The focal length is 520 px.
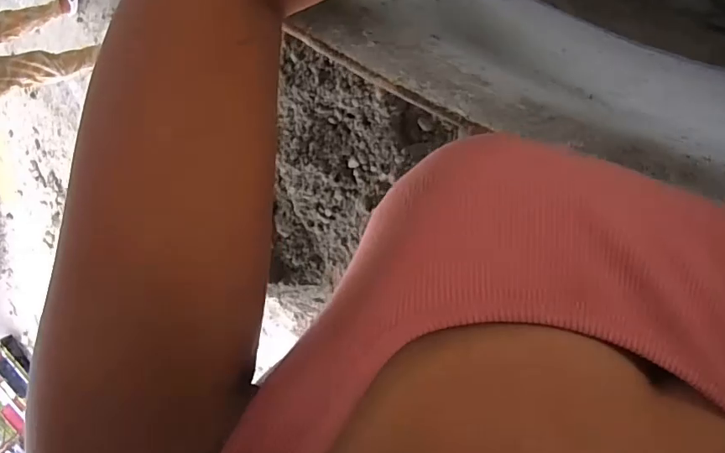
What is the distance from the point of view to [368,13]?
12.79 inches

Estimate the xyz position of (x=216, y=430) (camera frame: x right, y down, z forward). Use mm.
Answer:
(-44, 61, 142)

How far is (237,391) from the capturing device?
159mm

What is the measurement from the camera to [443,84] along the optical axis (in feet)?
0.94

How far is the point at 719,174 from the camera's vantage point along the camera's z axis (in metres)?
0.26

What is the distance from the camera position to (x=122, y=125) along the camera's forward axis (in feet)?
0.55

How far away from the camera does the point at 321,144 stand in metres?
1.38

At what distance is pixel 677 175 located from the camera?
254 millimetres

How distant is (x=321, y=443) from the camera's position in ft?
0.47

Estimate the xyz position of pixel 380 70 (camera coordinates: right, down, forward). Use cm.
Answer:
(1.0, -8.9, 28.3)

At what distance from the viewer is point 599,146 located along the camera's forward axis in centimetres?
26.9
